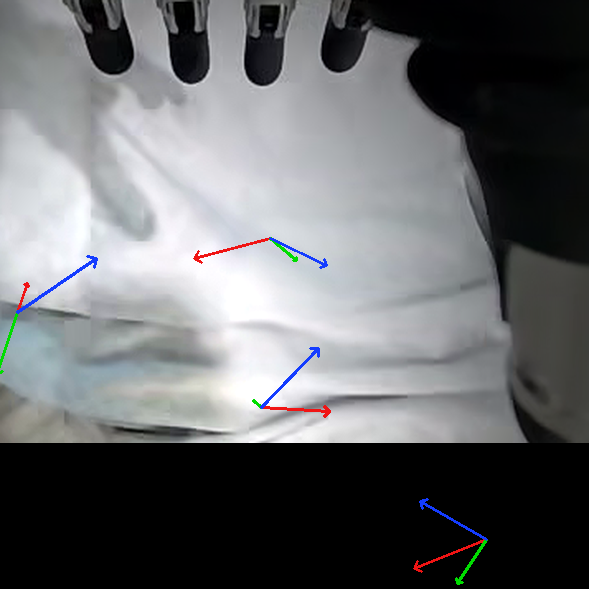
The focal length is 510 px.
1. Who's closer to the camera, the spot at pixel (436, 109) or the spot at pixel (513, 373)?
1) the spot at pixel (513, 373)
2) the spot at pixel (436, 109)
2
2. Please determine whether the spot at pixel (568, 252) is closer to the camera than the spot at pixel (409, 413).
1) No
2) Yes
2
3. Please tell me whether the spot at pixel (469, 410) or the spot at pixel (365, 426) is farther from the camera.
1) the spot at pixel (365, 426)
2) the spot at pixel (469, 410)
2
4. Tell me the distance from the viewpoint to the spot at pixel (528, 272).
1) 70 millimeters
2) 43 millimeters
1
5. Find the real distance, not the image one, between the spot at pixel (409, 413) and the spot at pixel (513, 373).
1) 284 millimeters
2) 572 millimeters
1
